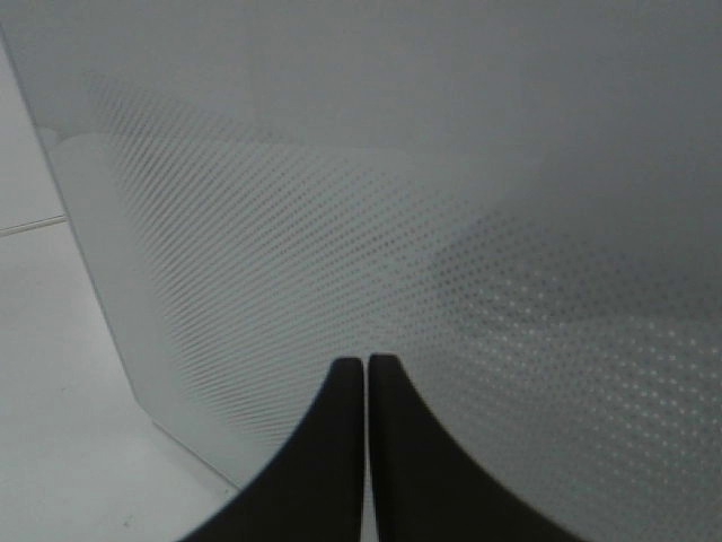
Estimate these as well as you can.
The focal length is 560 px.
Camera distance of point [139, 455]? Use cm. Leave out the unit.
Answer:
29.6
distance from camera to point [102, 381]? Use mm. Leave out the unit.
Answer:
333
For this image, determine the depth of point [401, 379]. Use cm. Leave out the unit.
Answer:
10.4
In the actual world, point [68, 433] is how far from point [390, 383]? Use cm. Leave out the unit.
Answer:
27.3
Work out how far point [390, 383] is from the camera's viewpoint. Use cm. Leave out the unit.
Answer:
10.2
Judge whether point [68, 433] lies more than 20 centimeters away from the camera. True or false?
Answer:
true
